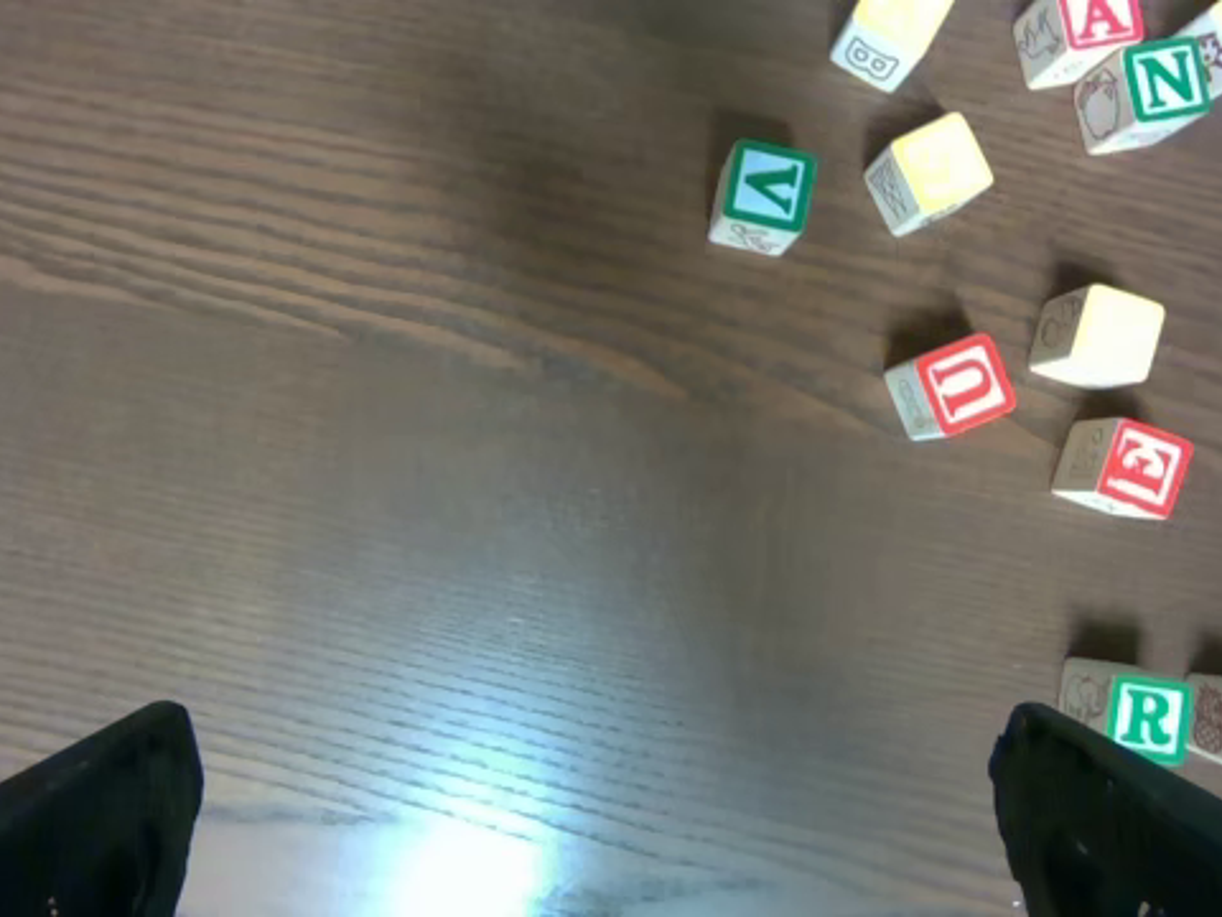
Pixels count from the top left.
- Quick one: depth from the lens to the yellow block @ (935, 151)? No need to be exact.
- 30 centimetres
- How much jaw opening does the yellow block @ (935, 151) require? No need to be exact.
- 3 centimetres
